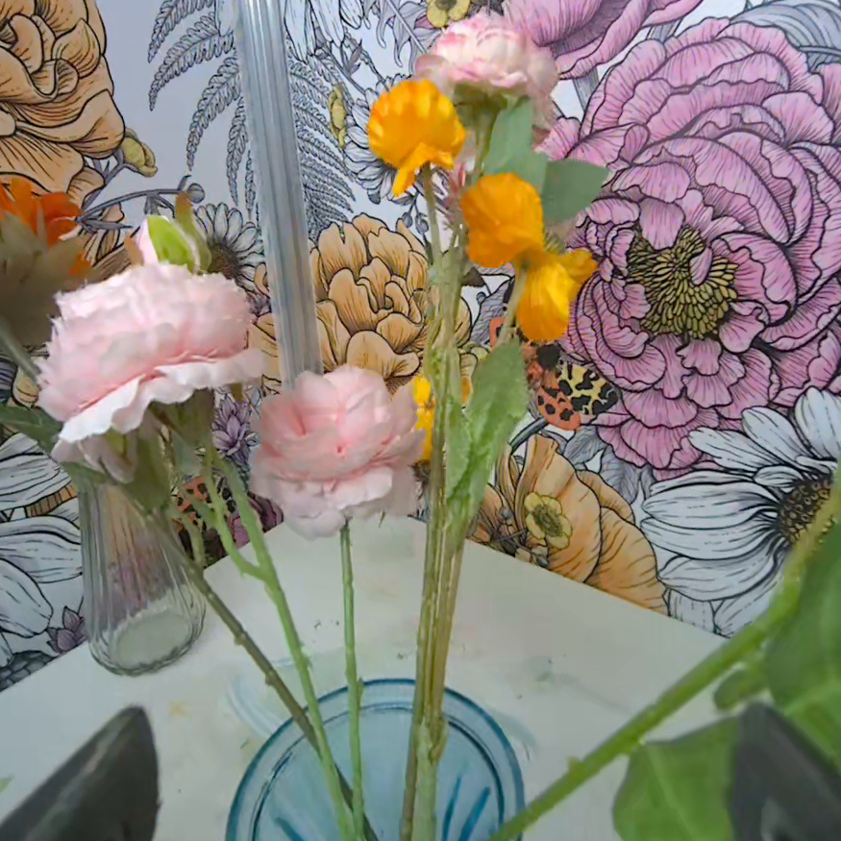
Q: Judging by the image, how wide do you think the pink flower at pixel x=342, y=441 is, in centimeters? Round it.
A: 7 centimeters
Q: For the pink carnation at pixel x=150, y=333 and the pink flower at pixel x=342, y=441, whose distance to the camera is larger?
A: the pink flower
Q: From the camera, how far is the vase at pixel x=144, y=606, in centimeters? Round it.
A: 59 centimeters
